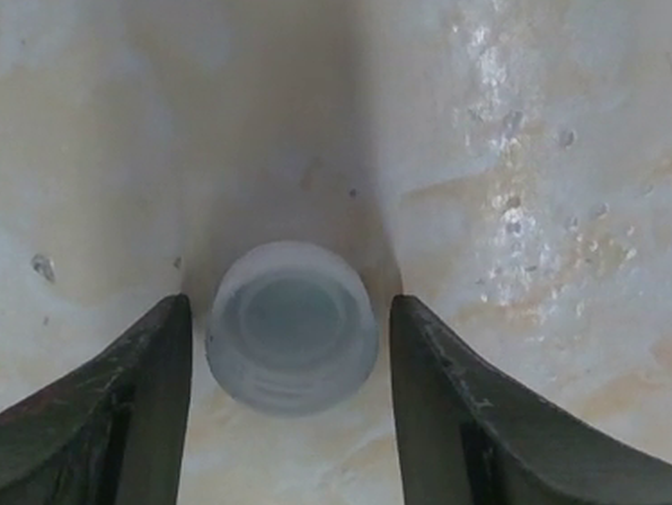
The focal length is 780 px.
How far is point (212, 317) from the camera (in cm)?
14.8
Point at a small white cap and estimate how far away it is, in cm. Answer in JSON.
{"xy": [291, 331], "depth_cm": 14.7}
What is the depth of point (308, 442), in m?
0.164
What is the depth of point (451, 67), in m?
0.138
